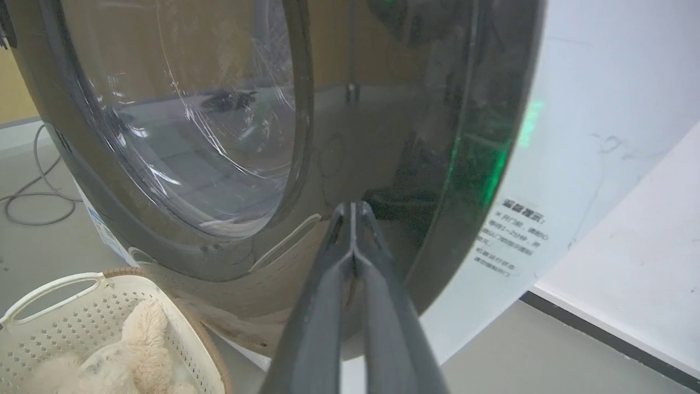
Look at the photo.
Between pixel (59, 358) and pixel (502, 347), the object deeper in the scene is pixel (502, 347).
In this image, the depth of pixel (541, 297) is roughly 0.711m.
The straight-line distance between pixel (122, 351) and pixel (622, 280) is 1.003m.
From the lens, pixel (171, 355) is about 0.384m away.
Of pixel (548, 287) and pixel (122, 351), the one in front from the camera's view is pixel (122, 351).
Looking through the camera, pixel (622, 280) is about 0.607m away.
